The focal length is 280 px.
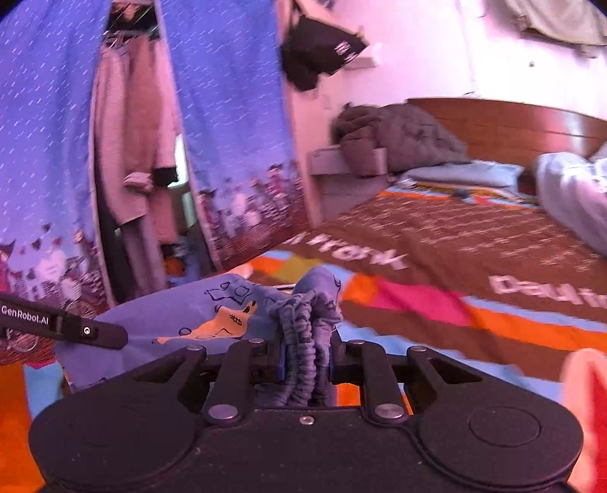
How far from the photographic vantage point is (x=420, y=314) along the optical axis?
0.35 m

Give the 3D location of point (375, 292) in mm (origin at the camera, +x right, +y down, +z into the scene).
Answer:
(104, 47, 426)

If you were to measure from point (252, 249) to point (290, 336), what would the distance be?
39.05 inches

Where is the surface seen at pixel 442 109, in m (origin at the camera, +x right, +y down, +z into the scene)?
(0.847, -0.954, 1.440)

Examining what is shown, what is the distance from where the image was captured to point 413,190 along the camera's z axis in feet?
4.08

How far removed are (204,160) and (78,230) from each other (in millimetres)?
475

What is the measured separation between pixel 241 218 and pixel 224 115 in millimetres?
396

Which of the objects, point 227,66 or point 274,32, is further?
point 274,32

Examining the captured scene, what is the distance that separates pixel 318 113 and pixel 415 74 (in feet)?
2.49

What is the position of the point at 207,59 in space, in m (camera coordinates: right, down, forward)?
(-0.370, -0.748, 0.806)

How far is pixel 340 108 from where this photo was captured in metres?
1.73

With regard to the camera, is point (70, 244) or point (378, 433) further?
point (70, 244)

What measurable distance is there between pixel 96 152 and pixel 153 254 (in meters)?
0.39

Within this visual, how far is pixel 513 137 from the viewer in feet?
4.04

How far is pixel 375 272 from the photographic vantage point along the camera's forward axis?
19.32 inches

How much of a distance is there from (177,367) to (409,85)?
2.05 metres

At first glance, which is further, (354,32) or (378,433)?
(354,32)

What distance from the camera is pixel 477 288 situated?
40.4 centimetres

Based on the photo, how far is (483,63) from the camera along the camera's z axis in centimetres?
121.8

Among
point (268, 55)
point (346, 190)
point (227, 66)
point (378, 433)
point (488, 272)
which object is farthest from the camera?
point (346, 190)

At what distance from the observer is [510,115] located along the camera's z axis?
1210 millimetres

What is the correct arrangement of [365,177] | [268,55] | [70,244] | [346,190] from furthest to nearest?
[346,190] → [365,177] → [268,55] → [70,244]

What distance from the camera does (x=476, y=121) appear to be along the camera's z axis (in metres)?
1.34
